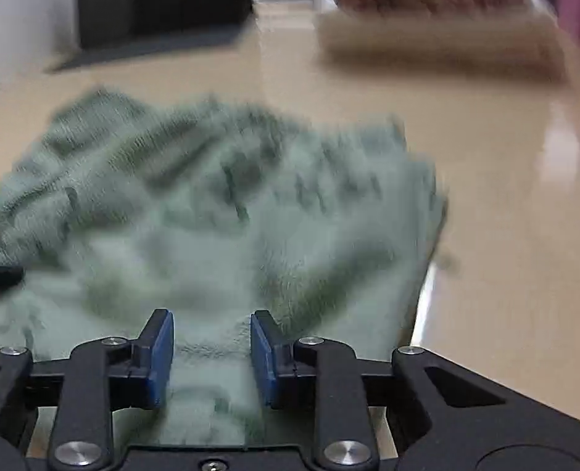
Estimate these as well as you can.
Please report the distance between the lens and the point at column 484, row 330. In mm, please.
187 mm
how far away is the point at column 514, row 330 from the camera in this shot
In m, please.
0.185 m
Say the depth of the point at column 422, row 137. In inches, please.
12.7 in
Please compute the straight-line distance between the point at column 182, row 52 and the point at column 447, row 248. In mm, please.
474 mm
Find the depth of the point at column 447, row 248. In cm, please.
23.1 cm
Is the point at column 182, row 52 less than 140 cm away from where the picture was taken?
Yes
